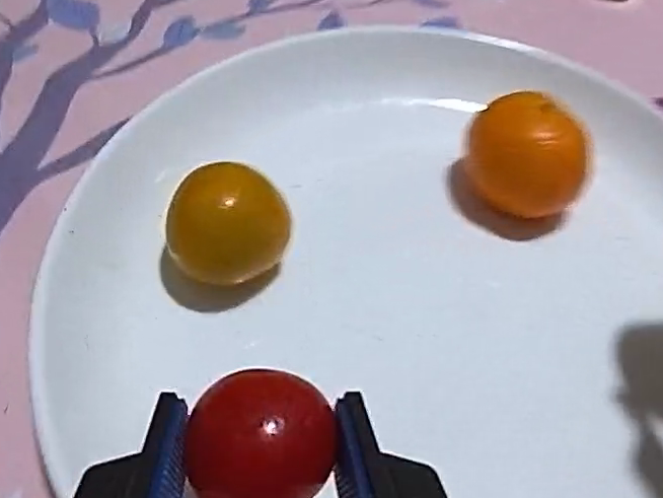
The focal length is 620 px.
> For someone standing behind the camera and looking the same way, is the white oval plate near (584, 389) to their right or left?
Right.
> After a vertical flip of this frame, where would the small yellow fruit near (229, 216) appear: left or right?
Left.
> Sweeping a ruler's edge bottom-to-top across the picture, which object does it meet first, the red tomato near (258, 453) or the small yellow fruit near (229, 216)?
The red tomato.
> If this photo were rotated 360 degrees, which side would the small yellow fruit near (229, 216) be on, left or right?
Left.
